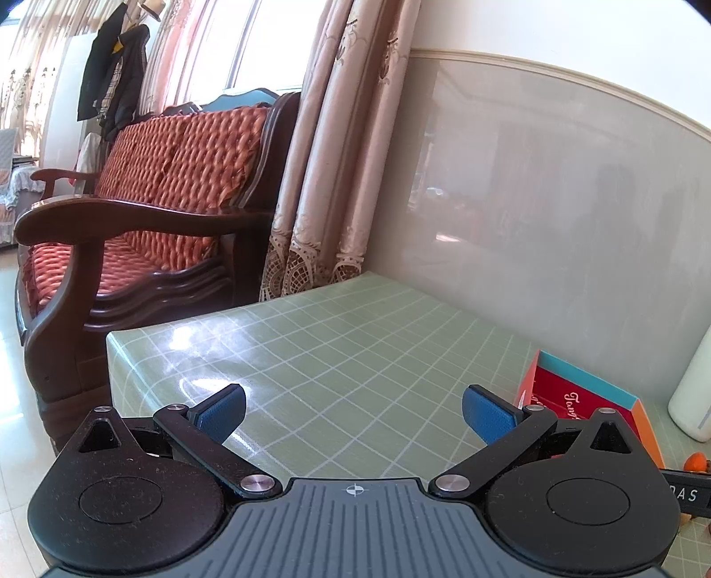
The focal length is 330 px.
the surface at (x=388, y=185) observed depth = 0.706 metres.
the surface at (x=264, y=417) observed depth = 0.245 metres.
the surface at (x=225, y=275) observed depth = 0.753 metres.
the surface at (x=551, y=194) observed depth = 0.520 metres.
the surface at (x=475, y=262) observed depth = 0.630 metres.
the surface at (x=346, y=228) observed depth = 0.694 metres.
